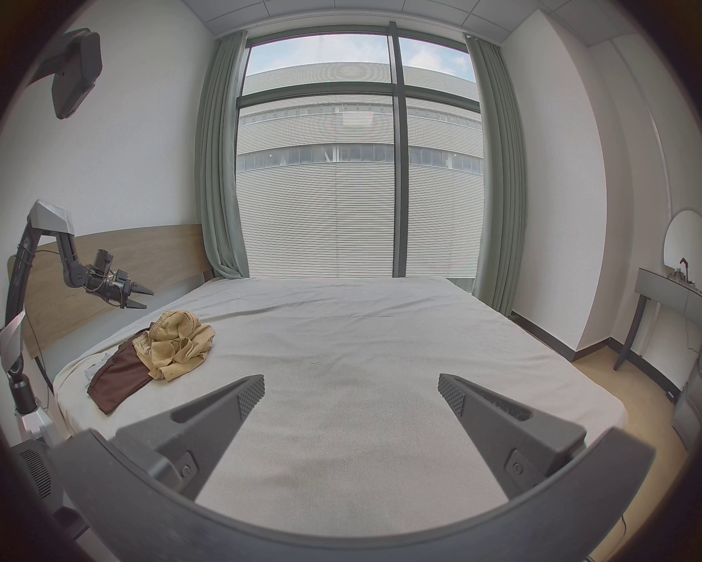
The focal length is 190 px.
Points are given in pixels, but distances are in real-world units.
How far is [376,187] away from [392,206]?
0.206m

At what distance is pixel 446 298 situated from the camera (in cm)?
101.1

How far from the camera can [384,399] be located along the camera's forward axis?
39.7 centimetres

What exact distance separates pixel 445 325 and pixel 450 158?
4.564 ft

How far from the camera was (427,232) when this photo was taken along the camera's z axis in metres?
1.439

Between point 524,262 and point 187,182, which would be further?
point 524,262

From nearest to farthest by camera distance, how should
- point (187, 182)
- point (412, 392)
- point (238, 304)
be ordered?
point (412, 392)
point (238, 304)
point (187, 182)

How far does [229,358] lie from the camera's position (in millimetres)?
525

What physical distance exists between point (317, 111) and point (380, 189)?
87.7cm

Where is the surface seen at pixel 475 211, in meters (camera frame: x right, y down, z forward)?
(1.055, -0.590, 1.382)

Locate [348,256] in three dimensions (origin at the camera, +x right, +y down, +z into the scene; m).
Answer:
(-0.024, -0.210, 1.593)

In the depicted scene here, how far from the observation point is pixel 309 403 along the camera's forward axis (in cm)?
39.2

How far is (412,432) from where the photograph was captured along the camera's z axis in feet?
1.002

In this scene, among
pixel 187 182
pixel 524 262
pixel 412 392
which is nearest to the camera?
pixel 412 392

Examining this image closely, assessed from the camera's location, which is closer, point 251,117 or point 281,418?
point 281,418

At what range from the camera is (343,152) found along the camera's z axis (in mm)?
1366

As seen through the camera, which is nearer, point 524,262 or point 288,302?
point 288,302

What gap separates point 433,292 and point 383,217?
2.493ft

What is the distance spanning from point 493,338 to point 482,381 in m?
0.264

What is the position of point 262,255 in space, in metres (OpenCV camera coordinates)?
(-0.770, -0.219, 1.545)

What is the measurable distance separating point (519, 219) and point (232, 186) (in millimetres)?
2403

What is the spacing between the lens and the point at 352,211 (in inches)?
59.06

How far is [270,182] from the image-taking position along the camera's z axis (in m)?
1.390
